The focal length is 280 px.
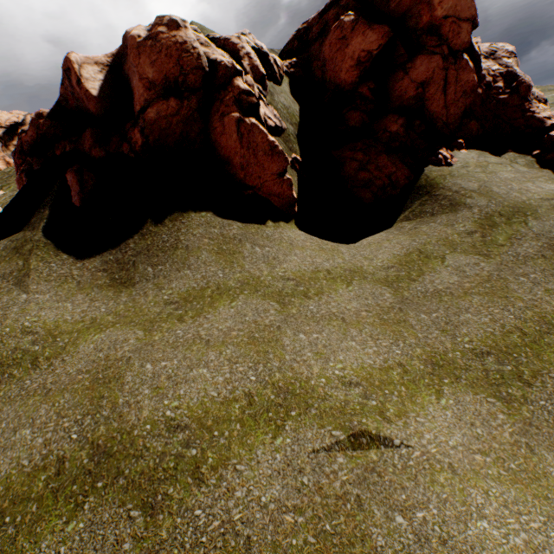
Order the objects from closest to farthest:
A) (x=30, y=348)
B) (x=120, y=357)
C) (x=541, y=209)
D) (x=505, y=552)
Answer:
(x=505, y=552) → (x=120, y=357) → (x=30, y=348) → (x=541, y=209)

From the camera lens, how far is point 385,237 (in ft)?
32.0

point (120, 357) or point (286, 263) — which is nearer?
point (120, 357)

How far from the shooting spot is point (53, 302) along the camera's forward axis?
6.95 meters

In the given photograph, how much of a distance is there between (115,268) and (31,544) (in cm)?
564

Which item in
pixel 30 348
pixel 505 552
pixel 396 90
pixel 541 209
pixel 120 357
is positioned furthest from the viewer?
pixel 396 90

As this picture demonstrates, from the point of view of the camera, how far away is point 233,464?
4.04 metres

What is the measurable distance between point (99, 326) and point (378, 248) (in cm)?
822

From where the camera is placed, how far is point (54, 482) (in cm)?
412

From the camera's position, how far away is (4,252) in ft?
27.0

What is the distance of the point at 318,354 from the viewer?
5586 mm

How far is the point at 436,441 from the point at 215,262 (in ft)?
20.3

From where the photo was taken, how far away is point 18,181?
36.1ft

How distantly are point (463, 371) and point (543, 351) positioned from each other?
1.87 meters

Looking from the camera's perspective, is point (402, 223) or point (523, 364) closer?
point (523, 364)

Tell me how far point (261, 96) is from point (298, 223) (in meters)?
5.35

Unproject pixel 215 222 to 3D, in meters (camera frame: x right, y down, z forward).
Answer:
(-1.91, -1.67, 8.55)

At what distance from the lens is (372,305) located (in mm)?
6887

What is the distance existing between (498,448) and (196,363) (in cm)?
529

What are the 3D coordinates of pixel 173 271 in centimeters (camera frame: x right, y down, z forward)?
(-281, -15, 754)

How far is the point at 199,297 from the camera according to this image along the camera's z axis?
6887mm

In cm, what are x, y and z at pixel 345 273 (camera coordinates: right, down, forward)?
(195, -11, 786)

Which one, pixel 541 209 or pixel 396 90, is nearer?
pixel 541 209
